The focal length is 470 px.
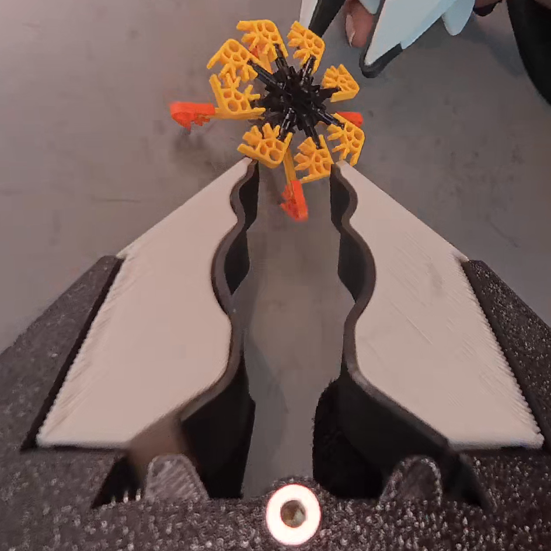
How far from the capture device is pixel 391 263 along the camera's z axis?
0.310 feet

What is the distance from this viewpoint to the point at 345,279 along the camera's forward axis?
0.12 m

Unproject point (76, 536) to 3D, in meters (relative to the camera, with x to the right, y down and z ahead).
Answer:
(-0.021, 0.027, 0.056)

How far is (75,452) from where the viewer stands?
0.222ft

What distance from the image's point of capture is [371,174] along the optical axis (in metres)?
0.20

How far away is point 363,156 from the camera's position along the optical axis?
0.672ft

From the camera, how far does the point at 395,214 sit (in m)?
0.11

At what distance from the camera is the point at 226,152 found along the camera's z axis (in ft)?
0.56

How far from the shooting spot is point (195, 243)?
10.1cm

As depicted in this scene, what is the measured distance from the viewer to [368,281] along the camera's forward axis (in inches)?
3.78
